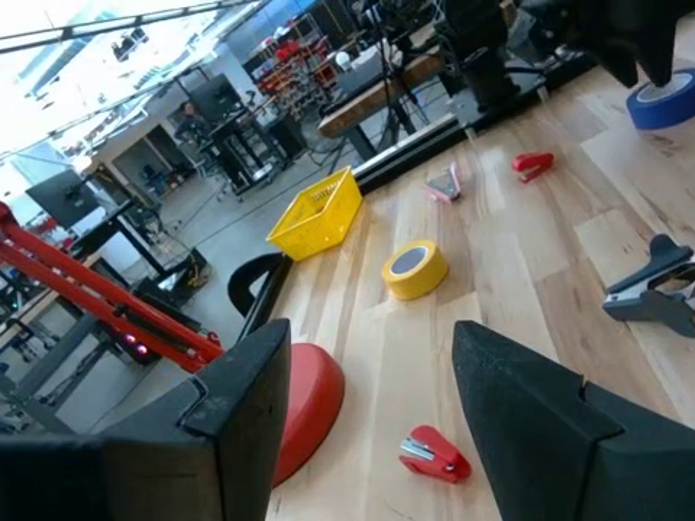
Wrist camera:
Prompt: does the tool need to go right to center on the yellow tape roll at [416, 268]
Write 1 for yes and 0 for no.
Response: 1

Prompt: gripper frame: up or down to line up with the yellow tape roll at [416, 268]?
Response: down

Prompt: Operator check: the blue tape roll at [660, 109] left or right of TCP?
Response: right

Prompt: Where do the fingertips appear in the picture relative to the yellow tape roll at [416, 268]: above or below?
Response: below

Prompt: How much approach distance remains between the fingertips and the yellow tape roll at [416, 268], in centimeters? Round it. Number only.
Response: 31

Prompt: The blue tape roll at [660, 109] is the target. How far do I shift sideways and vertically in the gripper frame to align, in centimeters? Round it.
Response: right 27, then up 5

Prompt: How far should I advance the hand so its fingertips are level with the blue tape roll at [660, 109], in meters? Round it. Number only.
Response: 0.34

